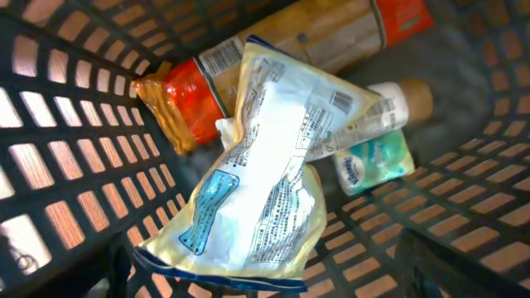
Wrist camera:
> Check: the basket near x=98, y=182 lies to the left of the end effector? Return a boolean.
true
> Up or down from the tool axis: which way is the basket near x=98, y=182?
Shift down.
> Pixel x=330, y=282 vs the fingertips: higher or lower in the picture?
In the picture, pixel x=330, y=282 appears lower than the fingertips.
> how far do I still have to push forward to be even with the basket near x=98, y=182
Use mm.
Around 82mm forward.
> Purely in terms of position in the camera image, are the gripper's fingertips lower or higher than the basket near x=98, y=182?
The gripper's fingertips are lower in the camera image.
